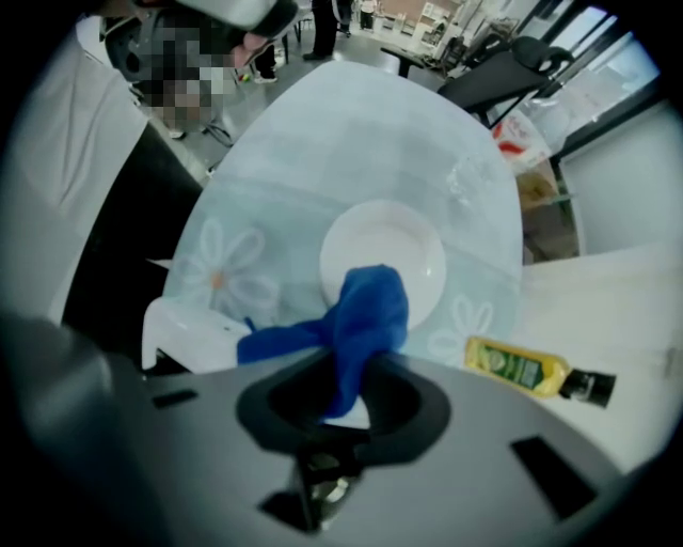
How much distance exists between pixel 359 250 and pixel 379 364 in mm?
119

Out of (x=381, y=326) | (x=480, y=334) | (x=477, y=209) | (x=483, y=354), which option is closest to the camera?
(x=381, y=326)

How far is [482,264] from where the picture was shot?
8.66 inches

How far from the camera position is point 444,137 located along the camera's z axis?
0.244 metres

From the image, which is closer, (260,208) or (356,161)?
(260,208)

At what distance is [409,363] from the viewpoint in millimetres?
77

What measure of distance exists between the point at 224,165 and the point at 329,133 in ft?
0.551

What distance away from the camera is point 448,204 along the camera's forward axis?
0.726 feet

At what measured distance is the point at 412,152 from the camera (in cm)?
22.4

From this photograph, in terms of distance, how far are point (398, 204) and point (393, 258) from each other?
0.216 ft

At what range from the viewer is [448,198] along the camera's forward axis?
223mm

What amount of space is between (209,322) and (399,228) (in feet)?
0.858

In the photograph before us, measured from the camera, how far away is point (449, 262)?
0.687 feet

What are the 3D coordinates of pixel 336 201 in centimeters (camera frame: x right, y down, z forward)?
(-1.3, -8.5, 19.6)

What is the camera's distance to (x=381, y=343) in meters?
0.099

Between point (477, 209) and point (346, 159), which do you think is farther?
point (477, 209)

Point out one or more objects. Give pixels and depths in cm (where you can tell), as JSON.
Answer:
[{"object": "cloth", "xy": [367, 309], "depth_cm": 10.7}, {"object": "stove", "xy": [191, 327]}]

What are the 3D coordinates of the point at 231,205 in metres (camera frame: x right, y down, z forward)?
(-0.153, -0.082, 0.177)
